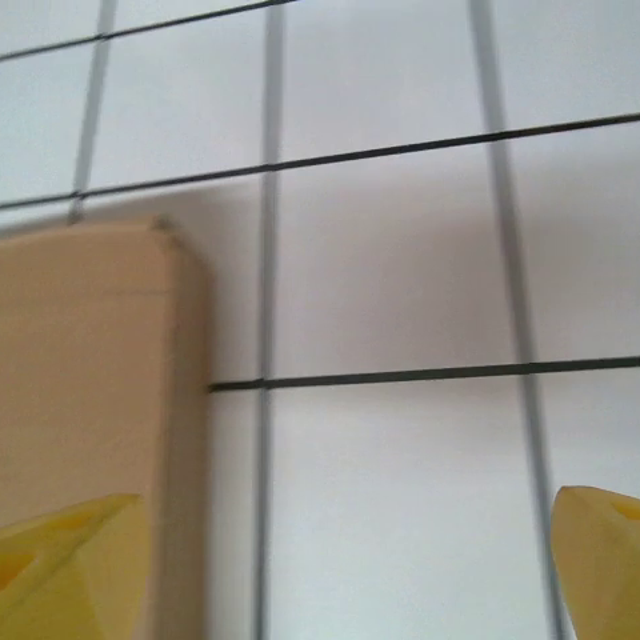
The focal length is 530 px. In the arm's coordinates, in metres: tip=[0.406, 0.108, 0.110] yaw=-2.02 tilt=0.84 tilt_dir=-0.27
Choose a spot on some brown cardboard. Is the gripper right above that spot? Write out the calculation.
Brown cardboard: at (68, 396)
Going straight down, the gripper lands at: (403, 521)
Gap right in the image ~ -0.142 m
Gap up in the image ~ 0.053 m
Image right, in the arm's axes = (cos(yaw), sin(yaw)) = (cos(-2.02), sin(-2.02)) = (-0.434, -0.901)
Image up, in the arm's axes = (-sin(yaw), cos(yaw)) = (0.901, -0.434)
Move = gap right * image right + gap up * image up = -0.142 * (-0.434, -0.901) + 0.053 * (0.901, -0.434) = (0.109, 0.105) m
New position = tip + move = (0.406, 0.108) + (0.109, 0.105) = (0.515, 0.213) m
Length of the move = sqrt(0.109**2 + 0.105**2) = 0.151 m
Lined up (within 0.02 m)? 0.151 >= 0.02, so no
